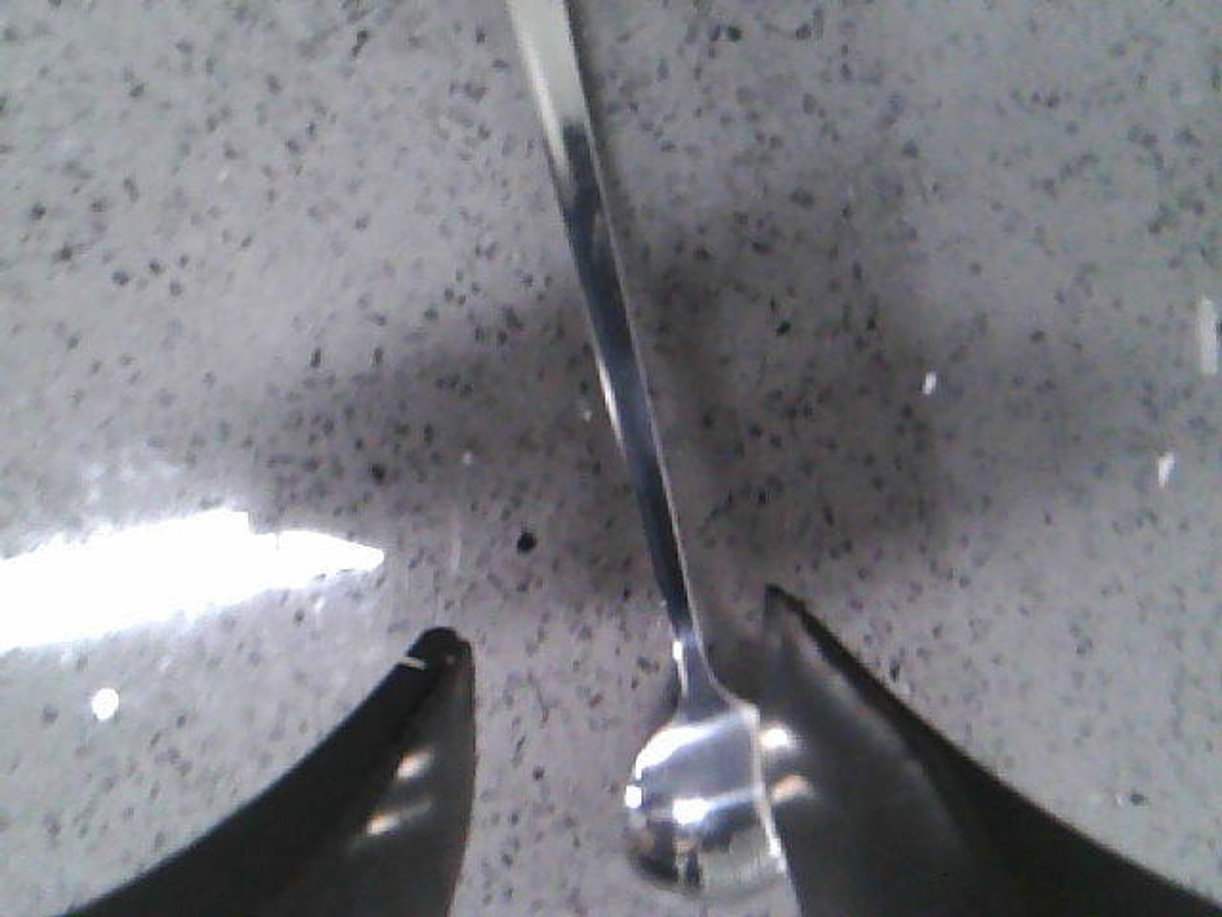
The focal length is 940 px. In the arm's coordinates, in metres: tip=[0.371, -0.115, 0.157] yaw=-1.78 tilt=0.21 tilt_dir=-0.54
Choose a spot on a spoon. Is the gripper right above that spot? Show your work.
Spoon: at (701, 831)
Where the gripper would land: (607, 578)
Error right in the image ≈ 0.017 m
Error up in the image ≈ -0.050 m
Image right, in the arm's axes = (cos(yaw), sin(yaw)) = (cos(-1.78), sin(-1.78)) = (-0.208, -0.978)
Image up, in the arm's axes = (-sin(yaw), cos(yaw)) = (0.978, -0.208)
Move = error right × image right + error up × image up = 0.017 × (-0.208, -0.978) + (-0.050) × (0.978, -0.208) = (-0.052, -0.006) m
Goal = tip + move = (0.371, -0.115) + (-0.052, -0.006) = (0.319, -0.121) m
Length of the move = √((-0.052)² + (-0.006)²) = 0.052 m
Lined up (within 0.02 m)? 0.052 ≥ 0.02, so no
